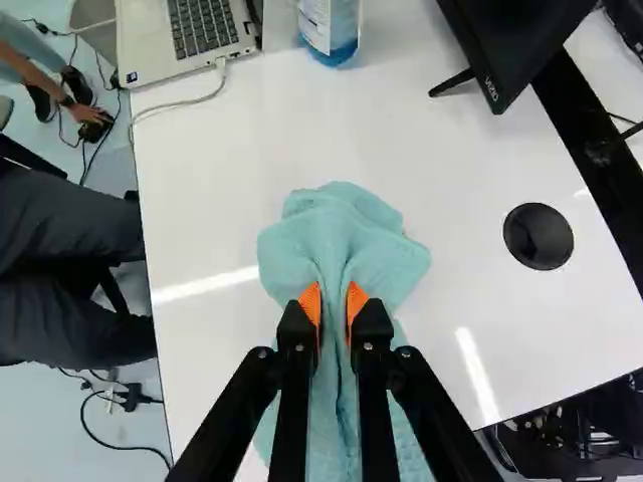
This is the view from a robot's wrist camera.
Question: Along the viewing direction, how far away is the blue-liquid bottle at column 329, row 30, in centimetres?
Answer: 31.2 cm

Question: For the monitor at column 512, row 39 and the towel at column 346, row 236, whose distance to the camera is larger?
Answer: the monitor

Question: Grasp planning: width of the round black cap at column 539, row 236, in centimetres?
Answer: 8.9 cm

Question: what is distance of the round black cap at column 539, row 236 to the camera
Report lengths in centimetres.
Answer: 30.1 cm

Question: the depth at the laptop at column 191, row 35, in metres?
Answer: 0.371 m

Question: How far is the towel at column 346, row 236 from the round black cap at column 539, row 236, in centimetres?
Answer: 27.7 cm

